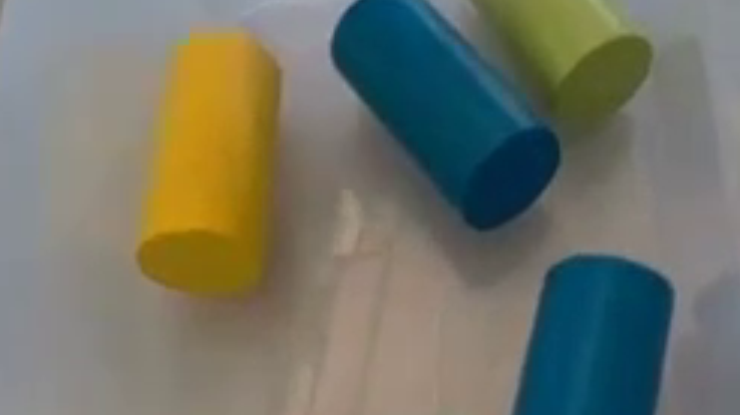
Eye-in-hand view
Q1. What width must the gripper clear to close on the yellow block at (206, 209)? Report lengths in inches.
A1. Somewhere near 1.1 in.

Q2. distance camera the yellow-green cylinder at (573, 40)
Report lengths in inches.
A2. 9.1 in.

Q3. Depth estimate for the yellow block at (206, 209), please. Report lengths in inches.
A3. Looks like 8.6 in.

Q4. What is the longest measurement of the yellow block at (206, 209)? Report lengths in inches.
A4. My estimate is 2.6 in.

